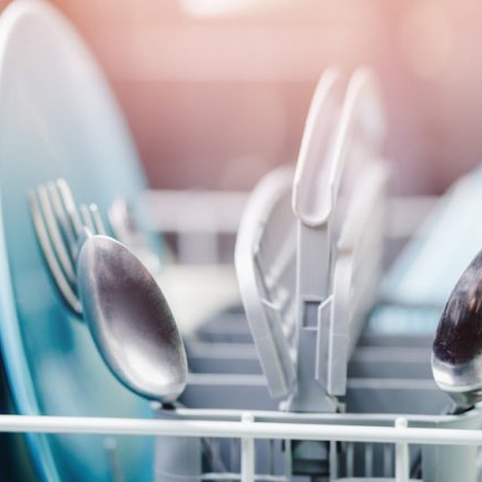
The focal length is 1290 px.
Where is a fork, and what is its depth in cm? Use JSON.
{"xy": [62, 234], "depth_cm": 48.2}
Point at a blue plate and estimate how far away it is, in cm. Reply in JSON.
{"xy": [469, 227], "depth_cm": 71.8}
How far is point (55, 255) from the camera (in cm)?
47.2
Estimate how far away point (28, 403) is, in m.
0.435
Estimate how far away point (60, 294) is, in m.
0.474
